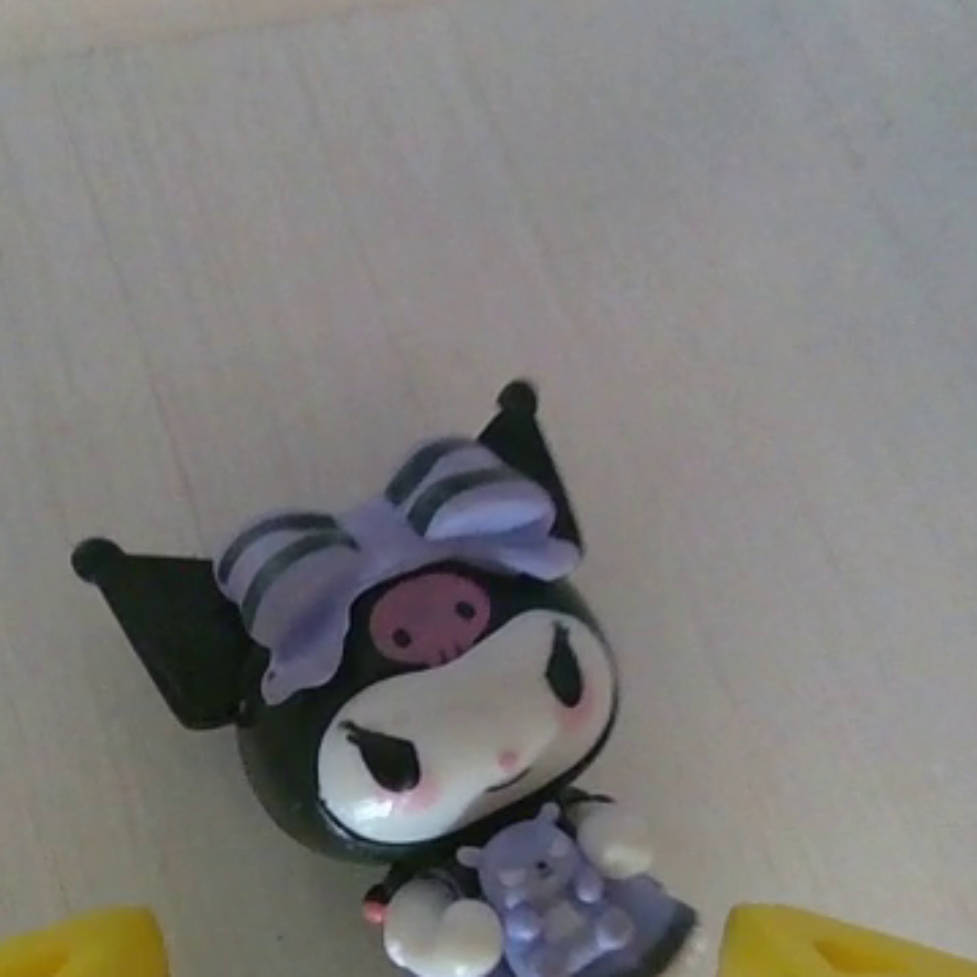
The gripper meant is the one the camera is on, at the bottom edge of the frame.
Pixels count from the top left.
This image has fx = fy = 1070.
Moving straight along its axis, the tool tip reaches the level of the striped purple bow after 23 millimeters.
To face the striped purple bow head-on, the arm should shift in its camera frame up.
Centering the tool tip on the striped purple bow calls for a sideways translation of 14 millimeters left.
